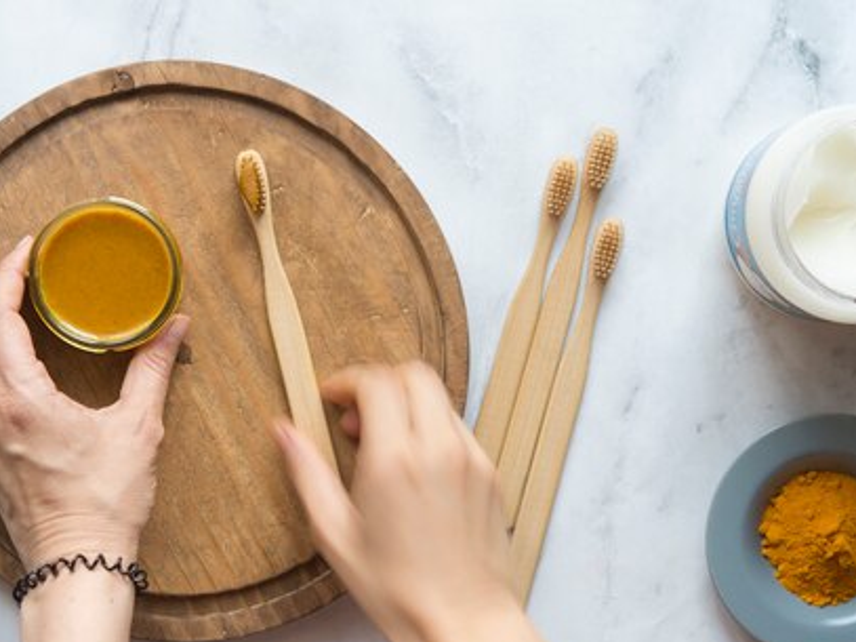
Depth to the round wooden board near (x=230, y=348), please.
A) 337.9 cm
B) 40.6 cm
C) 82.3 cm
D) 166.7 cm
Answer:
C
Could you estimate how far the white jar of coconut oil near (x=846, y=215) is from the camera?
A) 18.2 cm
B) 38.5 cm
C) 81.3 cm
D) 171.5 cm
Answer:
C
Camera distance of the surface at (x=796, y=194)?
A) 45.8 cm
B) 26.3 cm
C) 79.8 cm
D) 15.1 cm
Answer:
C
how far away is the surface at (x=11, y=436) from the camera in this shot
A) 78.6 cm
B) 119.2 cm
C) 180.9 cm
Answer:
A
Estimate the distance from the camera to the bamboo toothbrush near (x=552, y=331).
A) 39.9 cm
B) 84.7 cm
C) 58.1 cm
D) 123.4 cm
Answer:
B
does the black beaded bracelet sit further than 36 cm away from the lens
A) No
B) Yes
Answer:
B
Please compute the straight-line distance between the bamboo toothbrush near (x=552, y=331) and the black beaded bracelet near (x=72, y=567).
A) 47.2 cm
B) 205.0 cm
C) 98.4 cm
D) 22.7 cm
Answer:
D
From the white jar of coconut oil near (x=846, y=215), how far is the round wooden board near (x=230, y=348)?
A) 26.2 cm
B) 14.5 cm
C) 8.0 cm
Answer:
A
